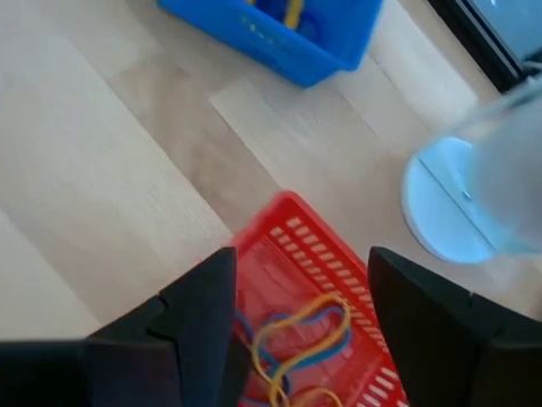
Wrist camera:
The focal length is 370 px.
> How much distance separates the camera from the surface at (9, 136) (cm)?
Maybe 21.5 centimeters.
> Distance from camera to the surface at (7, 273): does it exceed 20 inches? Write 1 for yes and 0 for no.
0
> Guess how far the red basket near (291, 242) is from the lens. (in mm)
Depth: 230 millimeters.
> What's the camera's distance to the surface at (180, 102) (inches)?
I'd estimate 9.9 inches.
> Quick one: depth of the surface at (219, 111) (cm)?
About 25.9 centimeters.
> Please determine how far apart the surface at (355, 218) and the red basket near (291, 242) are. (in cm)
Best guess: 6.9 centimeters.
